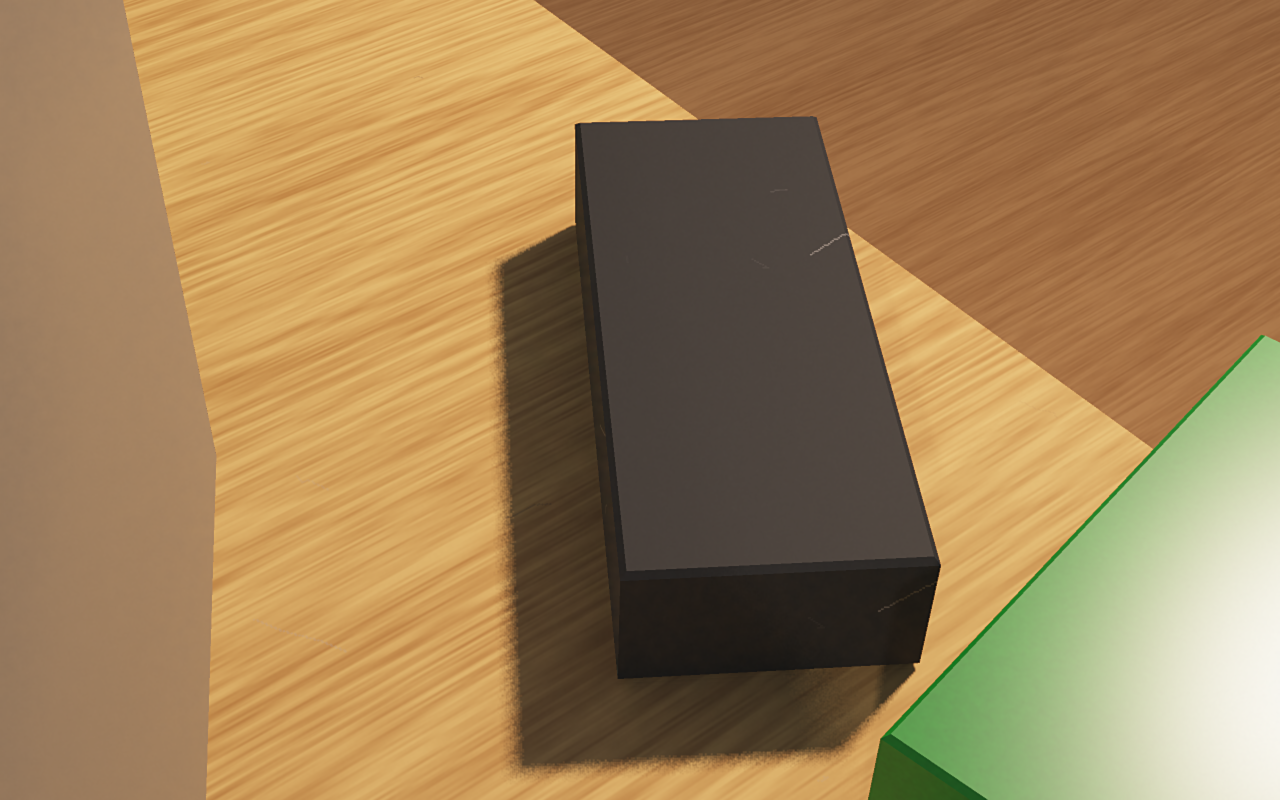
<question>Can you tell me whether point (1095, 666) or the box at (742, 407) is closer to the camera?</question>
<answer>Point (1095, 666) is nearer.</answer>
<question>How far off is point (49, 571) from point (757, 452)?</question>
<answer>About 4 inches, straight-line.</answer>
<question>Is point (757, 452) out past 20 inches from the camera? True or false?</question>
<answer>False</answer>
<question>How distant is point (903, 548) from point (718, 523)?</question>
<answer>Roughly 1 inch.</answer>
